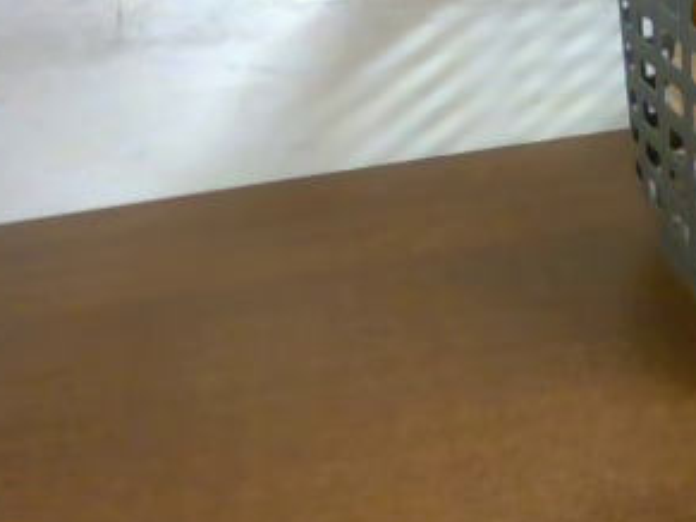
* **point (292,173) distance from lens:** 24.9 in
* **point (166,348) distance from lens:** 18.1 in
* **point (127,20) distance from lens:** 22.7 in
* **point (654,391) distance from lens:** 13.8 in
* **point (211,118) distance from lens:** 24.0 in
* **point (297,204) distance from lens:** 23.4 in
